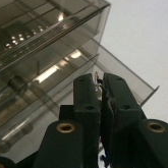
1. Point <161, 26> from point <59, 23>, distance, in millimetres? Answer in JSON.
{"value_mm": 245}
2. I'd like the distance from the camera to point <74, 141>. Use millimetres. Answer in JSON.
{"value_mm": 66}
3. Is point <70, 142> set back farther from the camera than point <89, 11>? Answer in JSON.
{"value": false}
4. If you measured straight from point <74, 141> to point <89, 11> with a ruler, what would you get, in millimetres? Answer in JSON.
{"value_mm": 140}
5. Range to point <161, 26>, in millimetres? Answer in JSON.
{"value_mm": 361}
6. Say which is more distant from the camera: point <59, 23> or point <165, 19>. Answer in JSON.
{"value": "point <165, 19>"}
7. Report the depth value at point <111, 109>. Use millimetres. Answer in JSON.
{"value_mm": 85}
8. Based on this photo, what's the distance between point <111, 109> and point <165, 19>, in millimetres? Answer in JSON.
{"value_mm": 334}
